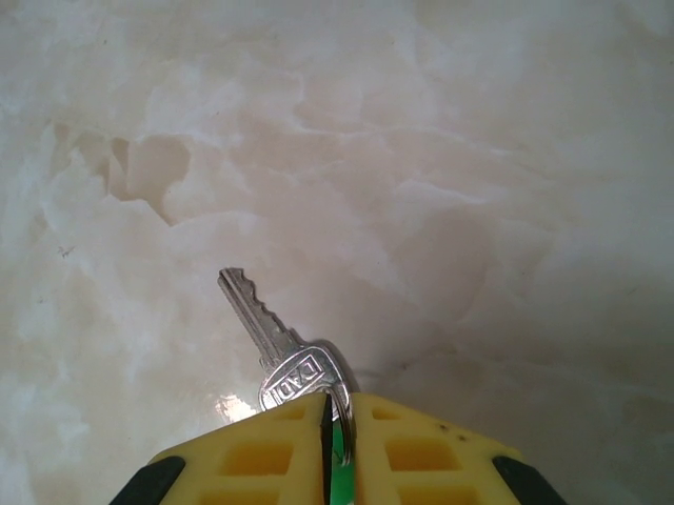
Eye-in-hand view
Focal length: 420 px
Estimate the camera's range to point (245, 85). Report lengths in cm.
I'd estimate 12.8 cm.
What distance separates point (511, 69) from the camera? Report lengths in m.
It's about 0.097 m away.
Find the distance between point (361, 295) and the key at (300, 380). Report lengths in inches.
Straight line: 1.1 in.
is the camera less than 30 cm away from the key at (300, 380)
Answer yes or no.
yes
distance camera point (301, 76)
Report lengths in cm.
Depth: 12.1 cm.
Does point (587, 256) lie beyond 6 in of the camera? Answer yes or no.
no
